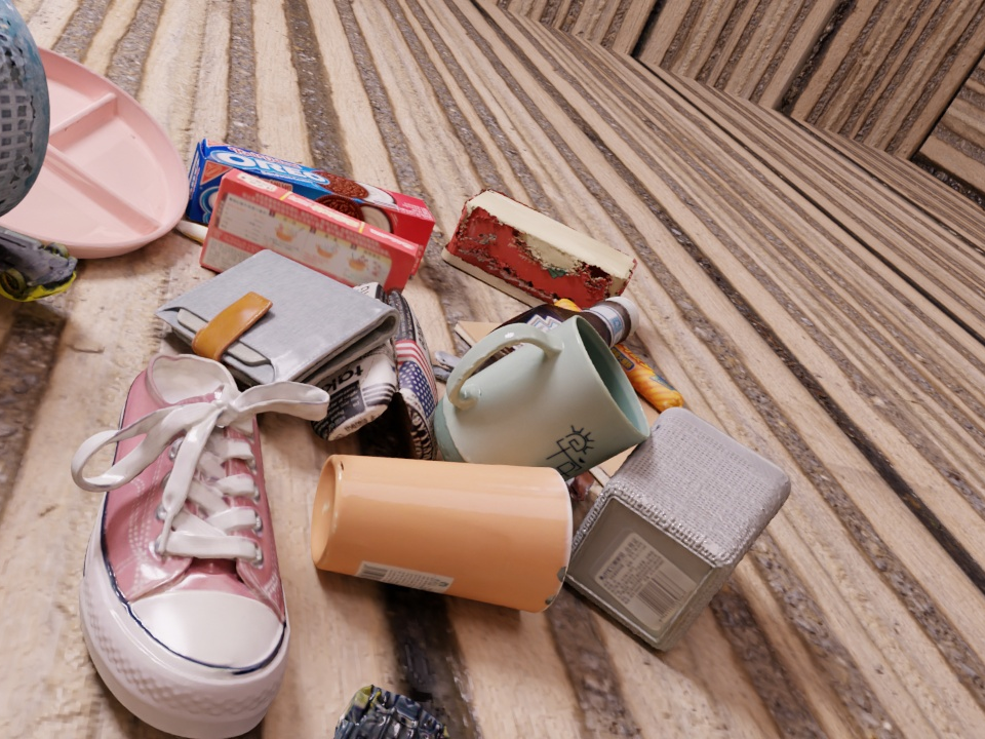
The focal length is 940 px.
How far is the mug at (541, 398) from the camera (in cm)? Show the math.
Opposite edges: (434, 426), (649, 426)
Real span ≈ 12.7 cm
Apparent span = 649 - 434 = 215 px
Depth = focal length × real span / apparent span = 940 × 12.7 / 215 = 55.5 cm
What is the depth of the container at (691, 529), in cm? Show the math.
Opposite edges: (733, 439), (604, 612)
Real span ≈ 12.8 cm
Apparent span = √((733 - 604)² + (612 - 439)²) = 216 px
Depth = focal length × real span / apparent span = 940 × 12.8 / 216 = 55.7 cm
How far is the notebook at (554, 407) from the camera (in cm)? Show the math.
Opposite edges: (433, 422), (648, 422)
Real span ≈ 17.1 cm
Apparent span = 648 - 433 = 215 px
Depth = focal length × real span / apparent span = 940 × 17.1 / 215 = 74.8 cm
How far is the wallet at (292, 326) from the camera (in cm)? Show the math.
Opposite edges: (158, 310), (397, 321)
Real span ≈ 15.3 cm
Apparent span = √((397 - 158)² + (321 - 310)²) = 239 px
Depth = focal length × real span / apparent span = 940 × 15.3 / 239 = 60.2 cm
